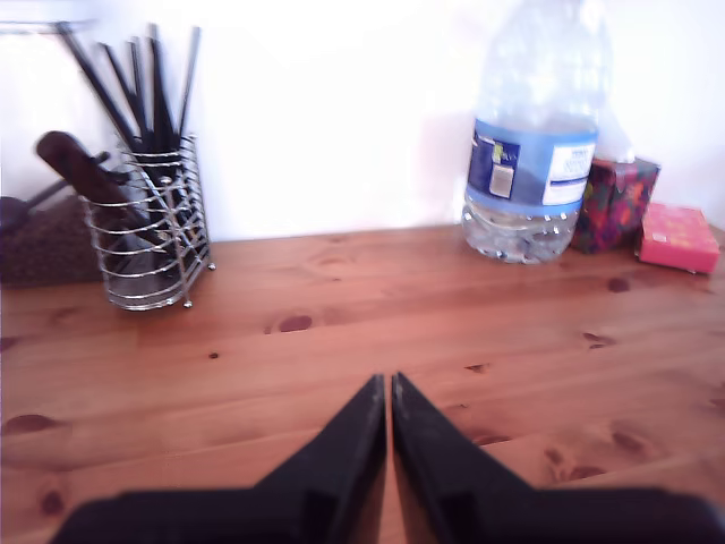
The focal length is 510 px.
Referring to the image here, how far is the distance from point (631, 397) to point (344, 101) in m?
0.457

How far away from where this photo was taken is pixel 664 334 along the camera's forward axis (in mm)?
557

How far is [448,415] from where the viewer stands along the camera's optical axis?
0.435 metres

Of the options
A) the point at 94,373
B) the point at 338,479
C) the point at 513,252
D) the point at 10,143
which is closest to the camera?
the point at 338,479

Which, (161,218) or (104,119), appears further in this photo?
(104,119)

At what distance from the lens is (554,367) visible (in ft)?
1.631

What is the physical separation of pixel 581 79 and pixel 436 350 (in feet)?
1.168

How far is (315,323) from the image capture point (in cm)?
54.2

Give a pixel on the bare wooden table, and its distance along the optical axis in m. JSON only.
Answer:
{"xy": [375, 306], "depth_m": 0.576}

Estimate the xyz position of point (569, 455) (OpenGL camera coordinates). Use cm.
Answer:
(16.0, -14.0, -40.4)

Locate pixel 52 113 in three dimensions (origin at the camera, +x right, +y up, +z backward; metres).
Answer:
(-0.338, 0.176, -0.554)

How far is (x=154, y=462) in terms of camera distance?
37.6 cm

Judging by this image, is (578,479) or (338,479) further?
(578,479)

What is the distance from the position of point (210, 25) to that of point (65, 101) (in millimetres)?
175

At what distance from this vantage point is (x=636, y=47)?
68.0cm

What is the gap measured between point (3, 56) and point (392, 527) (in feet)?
1.881

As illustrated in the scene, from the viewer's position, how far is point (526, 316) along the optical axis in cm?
57.6

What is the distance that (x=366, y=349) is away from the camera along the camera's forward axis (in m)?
0.507
